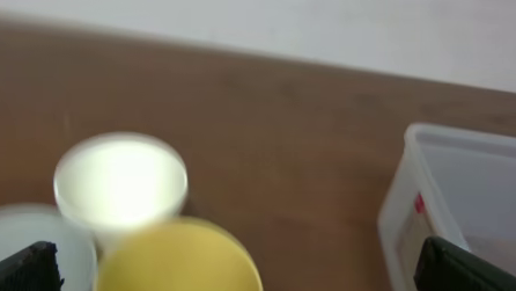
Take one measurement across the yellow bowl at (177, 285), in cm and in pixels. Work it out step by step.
Actual span ≈ 7.5 cm
Opposite edges: (98, 276), (258, 276)
Span in pixels = 258 − 98 = 160 px
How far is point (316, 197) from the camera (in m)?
0.35
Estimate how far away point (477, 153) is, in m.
0.29
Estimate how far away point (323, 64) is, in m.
0.61
